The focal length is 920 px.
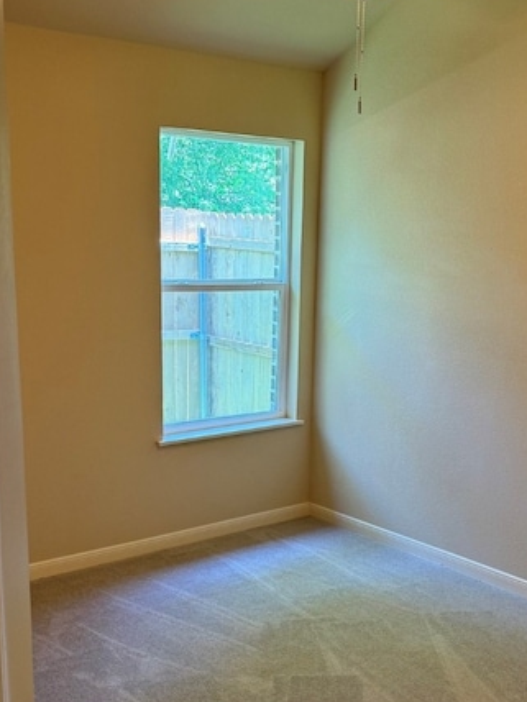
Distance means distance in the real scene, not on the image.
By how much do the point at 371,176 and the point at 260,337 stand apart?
1.06 m

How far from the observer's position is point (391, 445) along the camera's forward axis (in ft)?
15.8

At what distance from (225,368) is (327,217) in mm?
990

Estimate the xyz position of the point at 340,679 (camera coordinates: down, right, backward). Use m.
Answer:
(1.25, 0.29, -3.37)

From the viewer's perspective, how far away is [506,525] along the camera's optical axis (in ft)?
14.0

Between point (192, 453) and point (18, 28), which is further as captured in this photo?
point (192, 453)

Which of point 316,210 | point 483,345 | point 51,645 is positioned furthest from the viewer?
point 316,210

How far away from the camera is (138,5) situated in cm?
412

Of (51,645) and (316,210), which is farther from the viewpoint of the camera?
(316,210)

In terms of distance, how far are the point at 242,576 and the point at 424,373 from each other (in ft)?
4.49

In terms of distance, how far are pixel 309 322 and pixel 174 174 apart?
1116 millimetres

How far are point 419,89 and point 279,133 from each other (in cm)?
80

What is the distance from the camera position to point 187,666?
347 cm

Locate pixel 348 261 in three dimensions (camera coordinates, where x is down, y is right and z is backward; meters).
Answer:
(-0.47, 0.46, -5.01)

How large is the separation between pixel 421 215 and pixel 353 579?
181 cm

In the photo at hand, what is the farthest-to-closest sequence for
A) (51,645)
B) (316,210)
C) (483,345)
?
(316,210) > (483,345) > (51,645)

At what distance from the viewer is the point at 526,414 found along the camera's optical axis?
13.6ft

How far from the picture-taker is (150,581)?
433 cm

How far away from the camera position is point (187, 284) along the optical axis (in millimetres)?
4819

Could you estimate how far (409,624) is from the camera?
388 centimetres

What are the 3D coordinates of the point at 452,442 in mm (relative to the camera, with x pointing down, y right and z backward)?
(453, 941, -4503)

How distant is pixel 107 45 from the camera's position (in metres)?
4.31
